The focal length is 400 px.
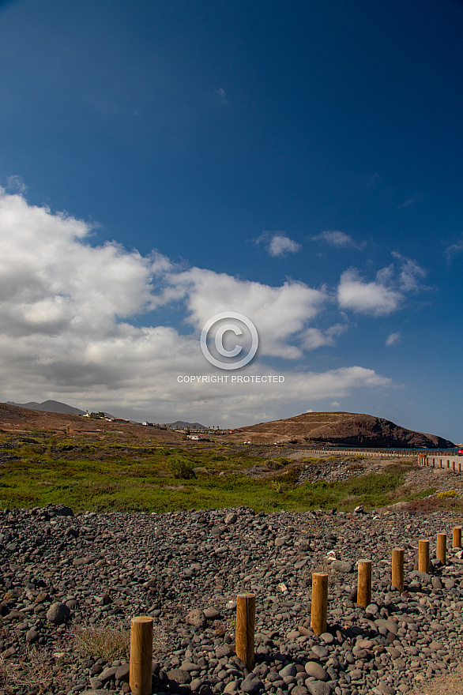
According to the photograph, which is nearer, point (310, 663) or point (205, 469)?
point (310, 663)

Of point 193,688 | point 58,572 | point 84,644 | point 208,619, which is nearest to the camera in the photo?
point 193,688

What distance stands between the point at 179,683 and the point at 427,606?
5420 mm

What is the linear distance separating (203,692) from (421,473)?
104ft

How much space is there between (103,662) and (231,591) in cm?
423

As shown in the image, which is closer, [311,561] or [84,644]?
[84,644]

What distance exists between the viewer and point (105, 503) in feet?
63.5

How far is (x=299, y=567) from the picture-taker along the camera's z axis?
1092cm

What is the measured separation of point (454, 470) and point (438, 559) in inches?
964

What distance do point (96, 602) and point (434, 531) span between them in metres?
11.5

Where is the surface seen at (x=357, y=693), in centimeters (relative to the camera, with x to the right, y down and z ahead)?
(177, 485, 568)

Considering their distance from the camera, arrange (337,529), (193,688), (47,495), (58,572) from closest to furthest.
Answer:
(193,688) < (58,572) < (337,529) < (47,495)

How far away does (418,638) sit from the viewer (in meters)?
7.07

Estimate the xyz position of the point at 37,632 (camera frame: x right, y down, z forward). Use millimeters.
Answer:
(-3555, 5221, 7418)

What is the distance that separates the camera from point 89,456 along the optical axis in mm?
49469

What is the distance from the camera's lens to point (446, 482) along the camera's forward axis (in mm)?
26859

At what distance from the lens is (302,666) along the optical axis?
6102mm

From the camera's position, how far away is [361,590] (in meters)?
8.03

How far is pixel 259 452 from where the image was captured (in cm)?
7319

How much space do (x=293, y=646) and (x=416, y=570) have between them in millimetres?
4777

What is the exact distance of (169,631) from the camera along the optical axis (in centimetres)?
759

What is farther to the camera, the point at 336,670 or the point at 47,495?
the point at 47,495

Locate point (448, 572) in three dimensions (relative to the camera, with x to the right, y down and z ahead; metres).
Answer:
(5.20, 5.40, 9.70)
